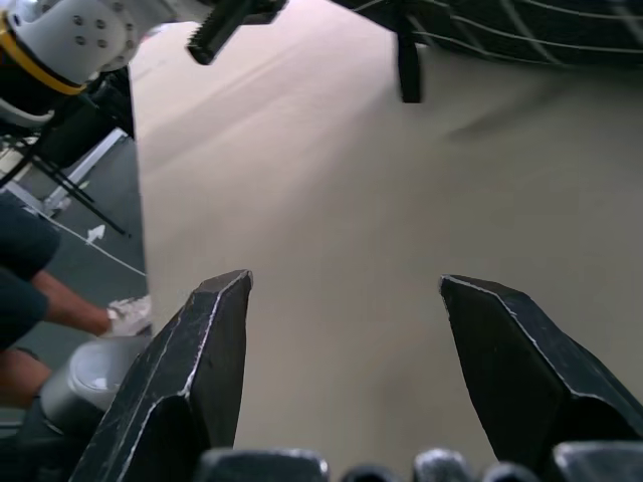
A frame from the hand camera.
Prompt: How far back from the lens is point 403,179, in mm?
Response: 185 mm

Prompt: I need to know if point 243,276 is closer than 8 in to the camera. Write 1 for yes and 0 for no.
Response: 1

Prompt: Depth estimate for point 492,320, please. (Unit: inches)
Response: 3.0 in

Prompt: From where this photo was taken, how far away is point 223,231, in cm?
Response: 21.6 cm

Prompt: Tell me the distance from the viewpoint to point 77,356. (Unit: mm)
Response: 355 mm

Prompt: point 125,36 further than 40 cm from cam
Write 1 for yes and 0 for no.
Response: 0

